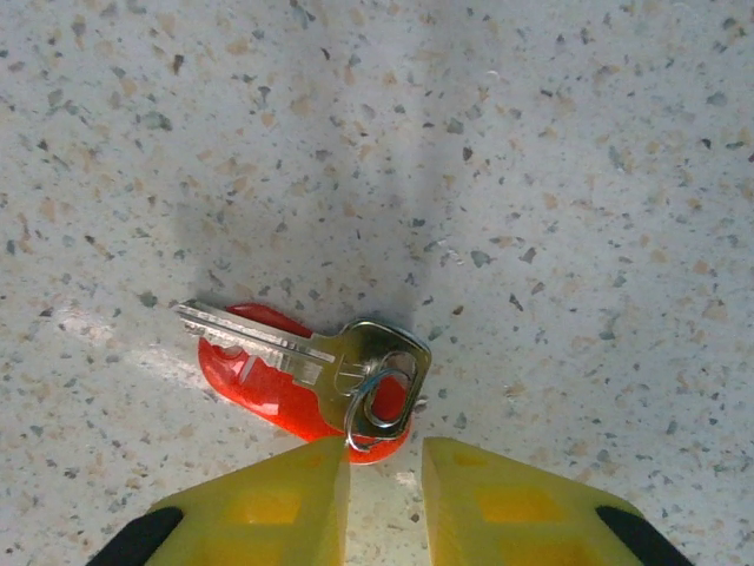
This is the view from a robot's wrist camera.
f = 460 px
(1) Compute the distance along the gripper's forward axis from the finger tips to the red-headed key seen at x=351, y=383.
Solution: Around 0.009 metres to go.
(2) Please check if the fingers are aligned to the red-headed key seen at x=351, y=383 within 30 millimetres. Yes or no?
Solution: yes
